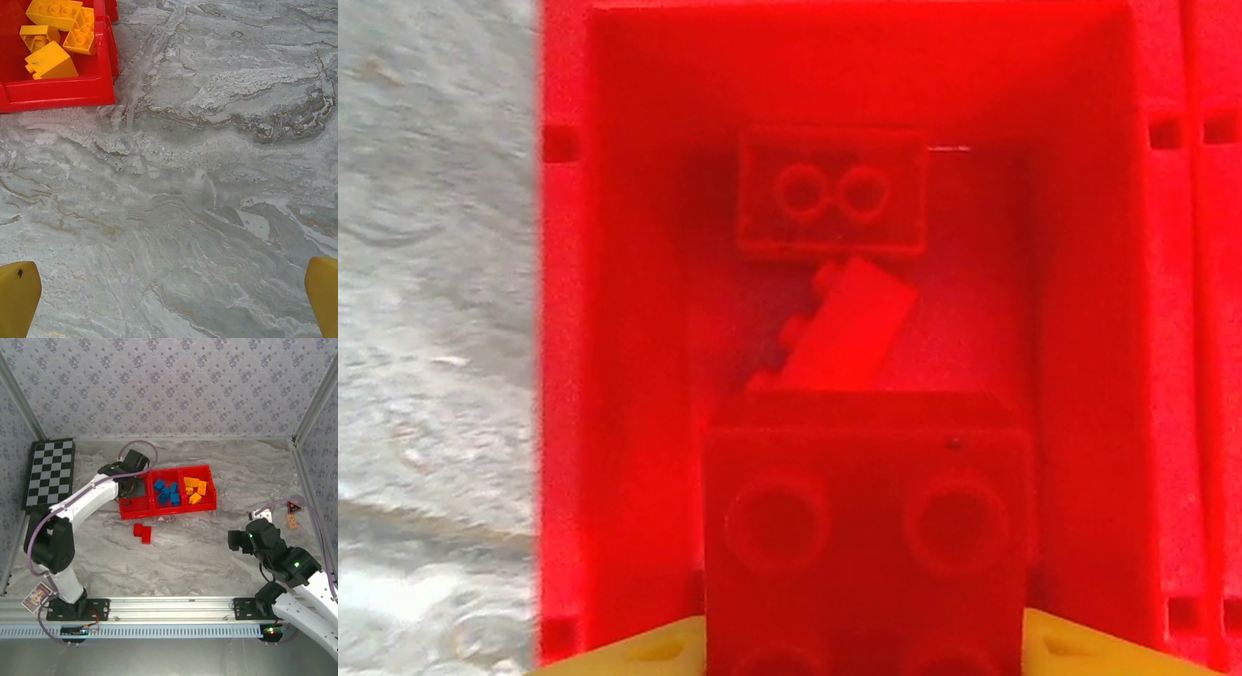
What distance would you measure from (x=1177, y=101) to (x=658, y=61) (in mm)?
101

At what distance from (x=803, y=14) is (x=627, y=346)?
0.075 metres

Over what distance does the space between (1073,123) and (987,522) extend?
0.126 meters

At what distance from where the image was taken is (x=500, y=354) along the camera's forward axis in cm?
21.7

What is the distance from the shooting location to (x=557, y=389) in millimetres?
137

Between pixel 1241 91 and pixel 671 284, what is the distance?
13.4 centimetres

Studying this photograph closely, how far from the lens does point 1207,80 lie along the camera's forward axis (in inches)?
5.16

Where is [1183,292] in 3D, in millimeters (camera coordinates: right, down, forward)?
(71, -8, 129)

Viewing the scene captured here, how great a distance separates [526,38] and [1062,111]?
0.155m

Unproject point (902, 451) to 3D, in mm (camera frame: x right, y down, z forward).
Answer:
(10, 10, 66)

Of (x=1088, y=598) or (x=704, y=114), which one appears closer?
(x=1088, y=598)

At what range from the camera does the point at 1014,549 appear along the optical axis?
0.067m

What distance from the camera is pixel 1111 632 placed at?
0.142 m

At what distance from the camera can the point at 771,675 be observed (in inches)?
2.70

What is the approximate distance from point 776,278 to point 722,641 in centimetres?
14.9

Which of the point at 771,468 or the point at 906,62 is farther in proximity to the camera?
the point at 906,62

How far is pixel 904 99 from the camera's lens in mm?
176

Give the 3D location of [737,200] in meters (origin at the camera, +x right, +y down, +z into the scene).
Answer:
(-0.013, -0.035, 0.193)

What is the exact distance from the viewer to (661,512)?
18.2 cm

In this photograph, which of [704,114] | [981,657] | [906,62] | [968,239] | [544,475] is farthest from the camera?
[968,239]

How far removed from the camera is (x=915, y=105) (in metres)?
0.180

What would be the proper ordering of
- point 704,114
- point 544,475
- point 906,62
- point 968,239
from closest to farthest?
point 544,475 → point 906,62 → point 704,114 → point 968,239

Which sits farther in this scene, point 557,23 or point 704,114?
point 704,114
